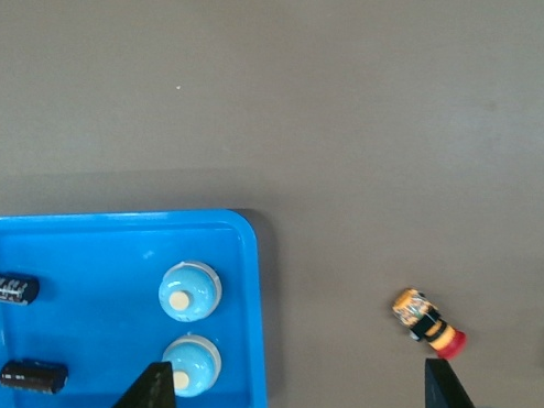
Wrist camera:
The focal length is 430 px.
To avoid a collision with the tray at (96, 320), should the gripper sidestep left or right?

Right

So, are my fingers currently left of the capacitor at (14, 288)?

No

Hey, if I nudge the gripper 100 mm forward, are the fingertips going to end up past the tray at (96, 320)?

No

